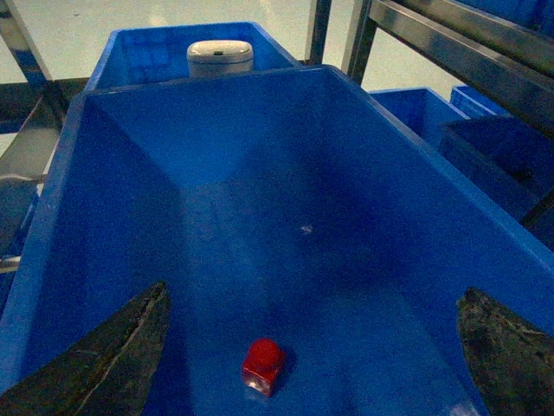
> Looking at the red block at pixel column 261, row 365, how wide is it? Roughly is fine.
approximately 3 centimetres
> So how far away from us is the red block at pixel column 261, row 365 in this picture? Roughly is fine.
approximately 30 centimetres
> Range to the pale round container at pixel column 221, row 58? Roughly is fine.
approximately 68 centimetres
